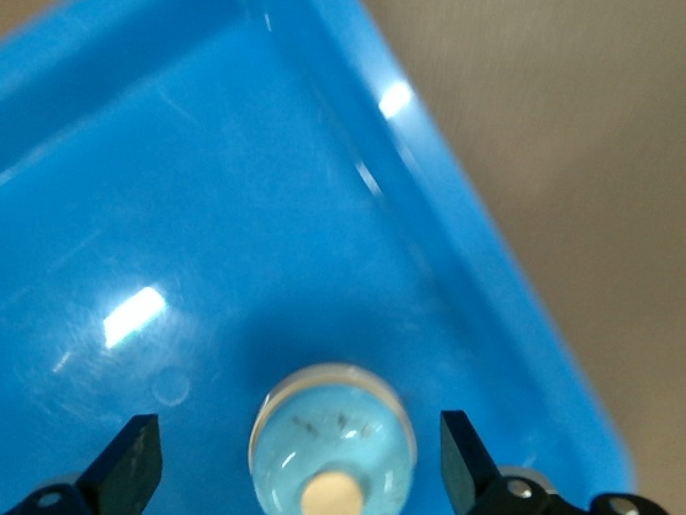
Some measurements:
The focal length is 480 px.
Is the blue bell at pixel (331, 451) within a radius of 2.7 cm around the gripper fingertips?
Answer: yes
